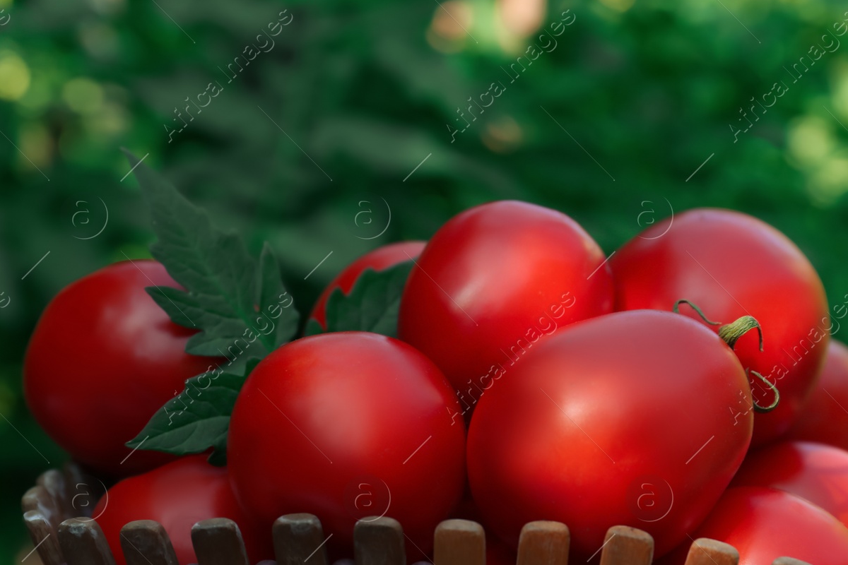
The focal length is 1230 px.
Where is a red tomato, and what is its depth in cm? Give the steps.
Position in the image: (611, 430)
Opposite edges: (468, 482), (747, 383)
Size in pixels = sqrt((747 - 468)^2 + (482 - 383)^2) = 296 px
Actual size ≈ 7.1 cm
Depth = focal length * actual size / size in pixels = 1230 * 7.1 / 296 = 29.5 cm
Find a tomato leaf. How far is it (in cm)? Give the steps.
Position in the image: (369, 301)
Opposite edges: (327, 330), (413, 266)
Size in pixels = sqrt((413 - 327)^2 + (330 - 266)^2) = 107 px
Actual size ≈ 3.1 cm
Depth = focal length * actual size / size in pixels = 1230 * 3.1 / 107 = 35.6 cm
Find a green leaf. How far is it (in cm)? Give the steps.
Position in the image: (197, 414)
Opposite edges: (155, 450), (258, 360)
Size in pixels = sqrt((258 - 155)^2 + (450 - 360)^2) = 137 px
Actual size ≈ 3.6 cm
Depth = focal length * actual size / size in pixels = 1230 * 3.6 / 137 = 32.3 cm
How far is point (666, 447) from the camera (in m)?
0.295
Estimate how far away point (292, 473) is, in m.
0.297
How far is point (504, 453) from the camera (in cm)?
29.8
